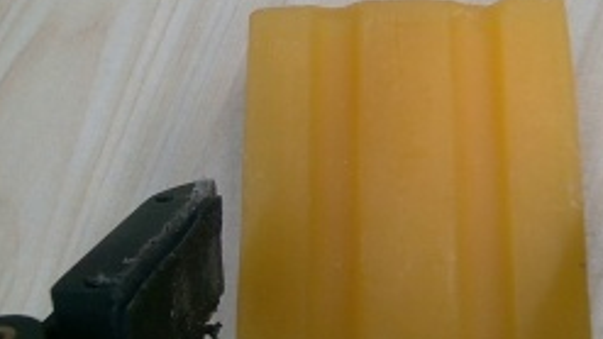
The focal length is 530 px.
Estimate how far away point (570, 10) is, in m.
0.15
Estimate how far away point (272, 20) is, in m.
0.12
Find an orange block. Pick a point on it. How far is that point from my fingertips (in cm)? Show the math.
Where the fingertips would meet: pixel (418, 213), depth ≈ 11.4 cm
Orange block: pixel (411, 240), depth ≈ 10.7 cm
Forward = object depth − fingertip depth = 10.7 − 11.4 = -0.7 cm
Right of the fingertips ≈ -0.2 cm
Down from the fingertips ≈ 0.5 cm
Straight-line distance = √(forward² + right² + down²) = √((-0.7)² + (-0.2)² + 0.5²) = 0.9 cm
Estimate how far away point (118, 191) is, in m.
0.15
